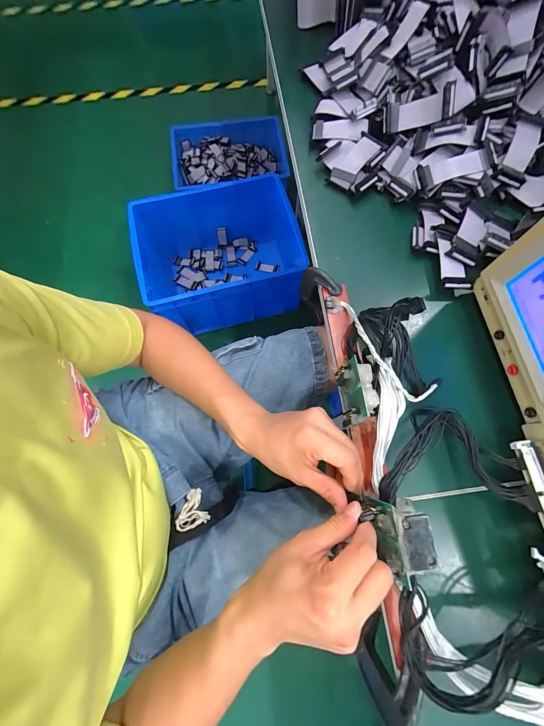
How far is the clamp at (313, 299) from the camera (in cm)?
44.2
